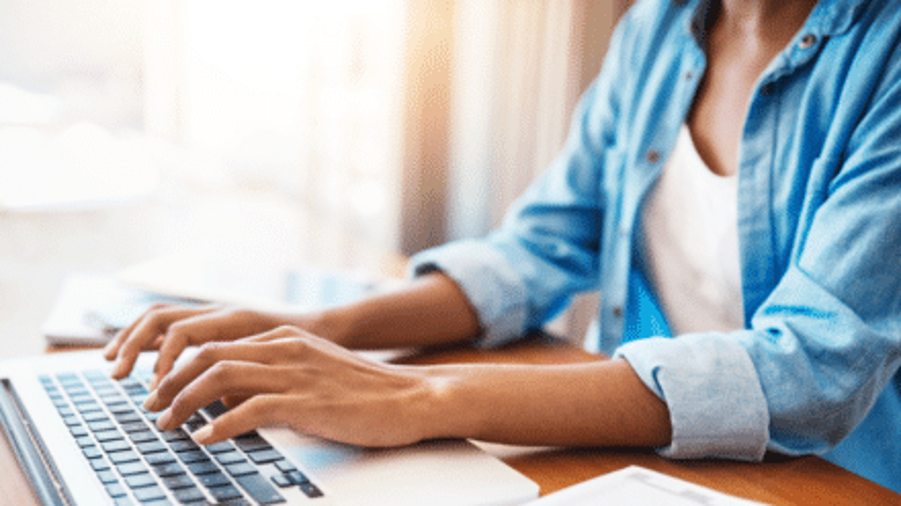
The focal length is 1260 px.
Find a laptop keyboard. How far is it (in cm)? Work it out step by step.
Pixel: (166, 455)
Endpoints: (41, 384), (318, 496)
Size in pixels = √((318 - 41)² + (496 - 384)²) = 299 px
Real size ≈ 18.0 cm
Depth = focal length × real size / size in pixels = 1260 × 18.0 / 299 = 75.9 cm
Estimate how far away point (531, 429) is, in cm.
82.4
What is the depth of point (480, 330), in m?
1.108
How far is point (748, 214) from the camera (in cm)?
103.4
